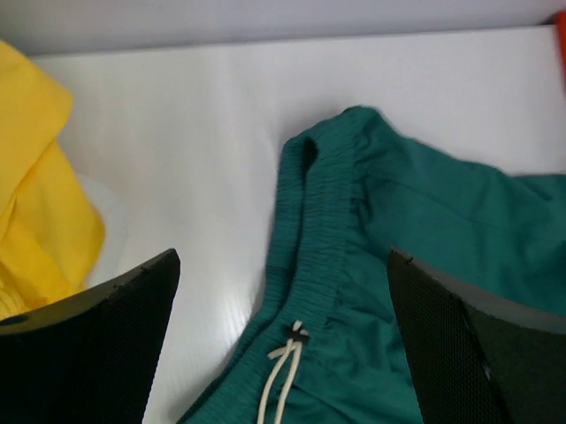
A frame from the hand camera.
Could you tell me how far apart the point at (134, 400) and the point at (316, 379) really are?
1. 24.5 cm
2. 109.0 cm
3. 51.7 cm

1

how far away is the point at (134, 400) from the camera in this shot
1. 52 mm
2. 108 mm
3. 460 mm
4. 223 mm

2

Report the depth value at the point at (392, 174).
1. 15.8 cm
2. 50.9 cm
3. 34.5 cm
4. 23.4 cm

3

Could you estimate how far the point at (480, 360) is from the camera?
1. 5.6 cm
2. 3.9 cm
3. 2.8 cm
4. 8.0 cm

4

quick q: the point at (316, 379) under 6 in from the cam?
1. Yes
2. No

2

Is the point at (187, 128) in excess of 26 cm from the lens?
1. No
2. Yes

2

